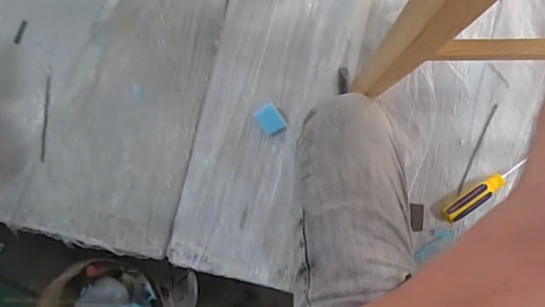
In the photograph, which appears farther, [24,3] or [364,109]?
[24,3]

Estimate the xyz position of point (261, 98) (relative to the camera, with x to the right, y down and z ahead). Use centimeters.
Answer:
(-1.6, -9.4, 76.0)

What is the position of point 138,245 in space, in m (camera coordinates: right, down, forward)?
(-0.215, 0.148, 0.760)

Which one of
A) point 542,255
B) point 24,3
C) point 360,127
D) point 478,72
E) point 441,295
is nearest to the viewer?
point 542,255

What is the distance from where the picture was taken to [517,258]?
23.6 cm

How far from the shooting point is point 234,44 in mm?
778

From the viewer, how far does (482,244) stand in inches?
9.56

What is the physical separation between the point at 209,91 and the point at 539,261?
619mm

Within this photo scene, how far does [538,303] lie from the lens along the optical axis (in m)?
0.243

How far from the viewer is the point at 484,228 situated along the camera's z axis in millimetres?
241

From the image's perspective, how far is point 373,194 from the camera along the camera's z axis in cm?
55.3

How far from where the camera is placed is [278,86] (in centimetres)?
75.6

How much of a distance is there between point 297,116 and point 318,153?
16.2cm

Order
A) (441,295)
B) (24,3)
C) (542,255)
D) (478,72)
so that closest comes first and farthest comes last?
1. (542,255)
2. (441,295)
3. (478,72)
4. (24,3)

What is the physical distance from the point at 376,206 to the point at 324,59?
308 millimetres

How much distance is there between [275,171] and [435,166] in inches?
10.51

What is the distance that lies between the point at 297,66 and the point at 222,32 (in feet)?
0.477

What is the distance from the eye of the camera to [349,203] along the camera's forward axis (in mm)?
532

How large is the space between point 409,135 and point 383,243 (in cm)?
26.2

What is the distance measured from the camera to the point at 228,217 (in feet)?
2.483

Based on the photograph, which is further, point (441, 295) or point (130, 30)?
point (130, 30)

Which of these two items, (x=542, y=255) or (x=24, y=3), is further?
(x=24, y=3)

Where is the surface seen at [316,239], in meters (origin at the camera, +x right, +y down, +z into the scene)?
(0.055, 0.101, 0.535)
